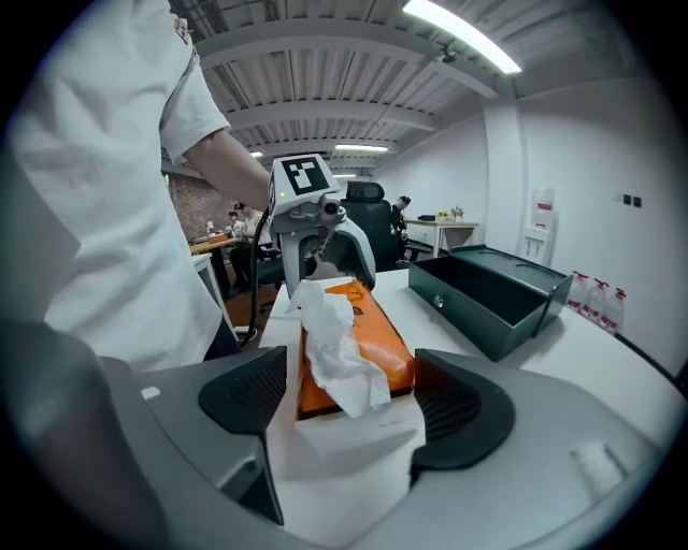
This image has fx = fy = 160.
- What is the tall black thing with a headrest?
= An office chair
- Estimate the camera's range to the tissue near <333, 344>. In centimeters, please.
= 8.2
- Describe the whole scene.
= A gripper's jaws reach toward an orange pack of tissues on a white table, with an open dark green box beside it. A person in a white short-sleeved shirt stands on the left, holding another gripper device over the table. Behind them is a bright room with office chairs, desks and other people.
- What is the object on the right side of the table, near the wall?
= An open dark green box
